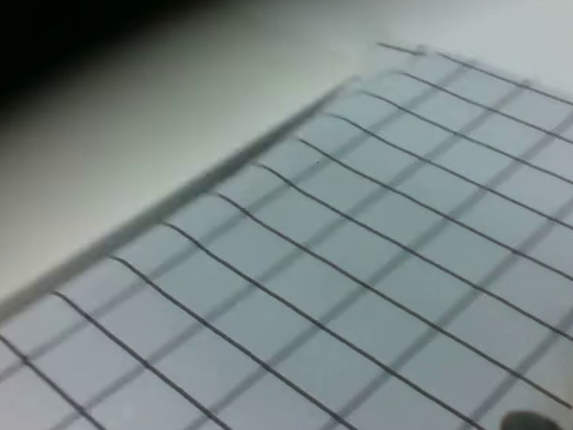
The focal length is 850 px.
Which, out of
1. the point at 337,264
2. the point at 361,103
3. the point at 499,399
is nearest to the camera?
the point at 499,399

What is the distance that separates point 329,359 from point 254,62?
33.2cm

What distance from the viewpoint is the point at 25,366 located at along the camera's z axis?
45.4 cm

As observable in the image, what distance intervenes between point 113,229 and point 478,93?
0.293m

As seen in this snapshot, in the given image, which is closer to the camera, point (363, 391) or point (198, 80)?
point (363, 391)

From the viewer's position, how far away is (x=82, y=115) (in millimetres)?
652

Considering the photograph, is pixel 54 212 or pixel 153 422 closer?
pixel 153 422

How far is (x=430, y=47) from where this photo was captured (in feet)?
2.325

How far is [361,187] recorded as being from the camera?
0.562 metres

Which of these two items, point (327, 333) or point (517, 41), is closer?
point (327, 333)

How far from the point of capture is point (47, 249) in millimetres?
532

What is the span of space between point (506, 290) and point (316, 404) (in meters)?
0.133

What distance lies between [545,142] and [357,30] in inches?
8.50

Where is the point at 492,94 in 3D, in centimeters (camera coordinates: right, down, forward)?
(15.5, -9.0, 64.0)

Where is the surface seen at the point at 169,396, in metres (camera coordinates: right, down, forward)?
(-0.060, 0.093, 0.432)

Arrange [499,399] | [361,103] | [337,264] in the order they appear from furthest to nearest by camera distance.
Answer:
[361,103]
[337,264]
[499,399]

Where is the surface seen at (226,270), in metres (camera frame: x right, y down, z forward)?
(-0.036, 0.033, 0.505)

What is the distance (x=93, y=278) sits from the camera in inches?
19.93

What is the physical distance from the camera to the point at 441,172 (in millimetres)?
570

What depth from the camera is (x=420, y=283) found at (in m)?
0.488

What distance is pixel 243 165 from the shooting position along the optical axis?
59.3 cm

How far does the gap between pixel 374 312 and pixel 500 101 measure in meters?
0.240

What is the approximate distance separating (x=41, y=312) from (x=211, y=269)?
0.100 meters
